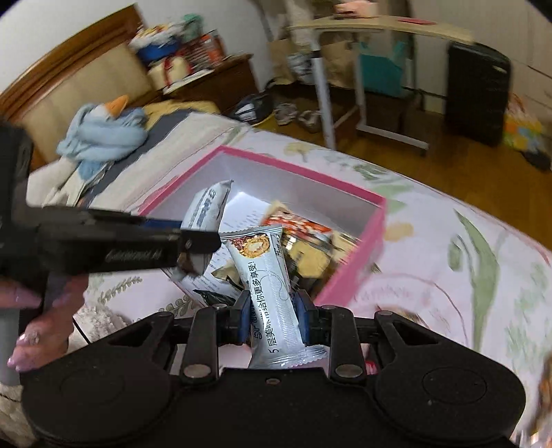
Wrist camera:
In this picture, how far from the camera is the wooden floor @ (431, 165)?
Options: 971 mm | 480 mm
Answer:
971 mm
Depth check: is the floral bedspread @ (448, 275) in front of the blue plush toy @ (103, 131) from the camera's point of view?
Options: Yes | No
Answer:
Yes
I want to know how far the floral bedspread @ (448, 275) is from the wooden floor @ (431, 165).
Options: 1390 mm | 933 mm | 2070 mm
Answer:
933 mm
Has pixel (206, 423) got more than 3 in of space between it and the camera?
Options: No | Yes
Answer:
No
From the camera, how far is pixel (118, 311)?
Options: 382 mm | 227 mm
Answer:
382 mm
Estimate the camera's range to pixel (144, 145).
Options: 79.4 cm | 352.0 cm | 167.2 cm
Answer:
79.4 cm
